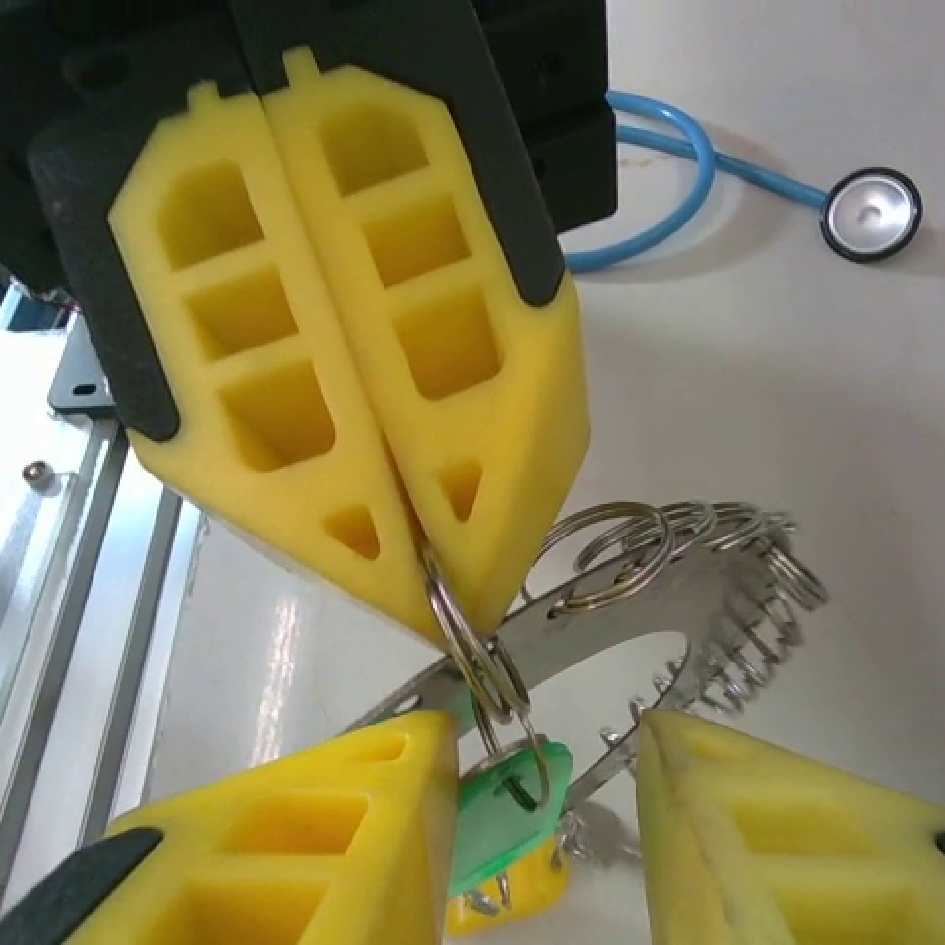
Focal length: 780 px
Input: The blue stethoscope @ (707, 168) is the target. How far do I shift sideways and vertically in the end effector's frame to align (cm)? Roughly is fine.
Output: 8 to the right; 3 up
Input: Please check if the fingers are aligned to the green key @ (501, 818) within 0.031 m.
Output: Yes.
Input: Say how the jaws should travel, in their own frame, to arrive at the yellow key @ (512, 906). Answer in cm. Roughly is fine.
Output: 1 to the left; 15 down; 8 forward
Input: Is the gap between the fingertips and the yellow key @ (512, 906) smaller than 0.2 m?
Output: Yes.
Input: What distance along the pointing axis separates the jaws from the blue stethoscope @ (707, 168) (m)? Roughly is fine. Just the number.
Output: 0.35
